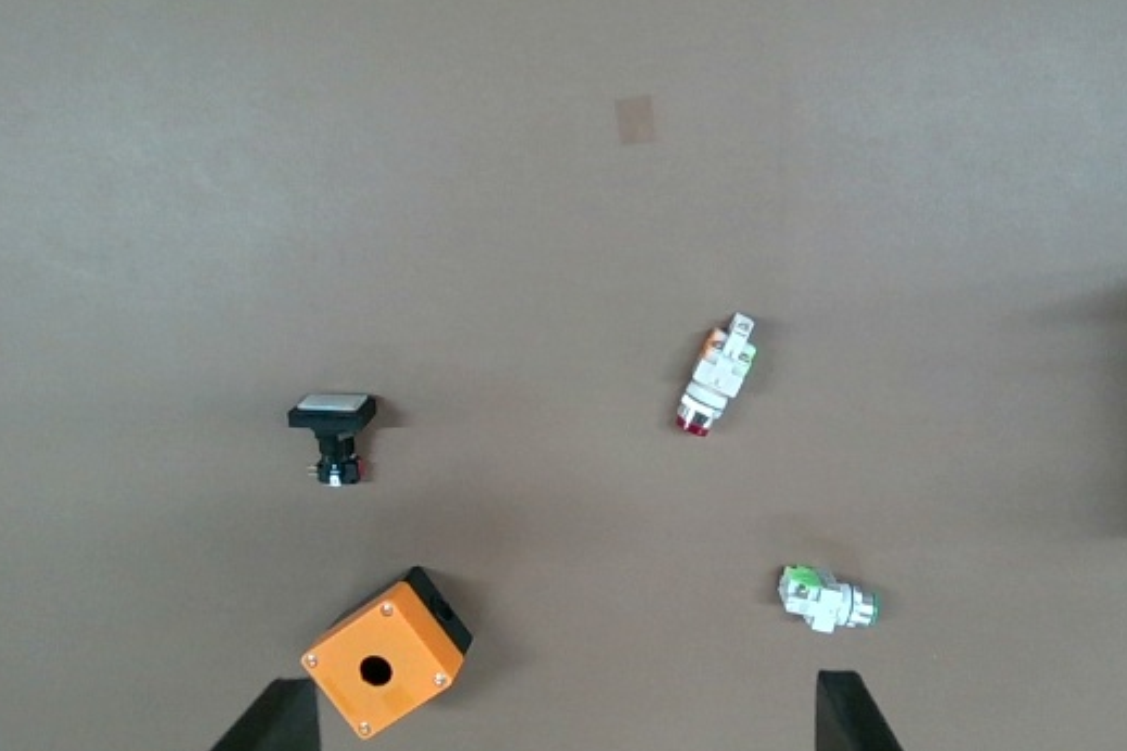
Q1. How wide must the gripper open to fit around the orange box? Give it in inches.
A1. 3.8

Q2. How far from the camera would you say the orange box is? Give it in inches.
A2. 21.4

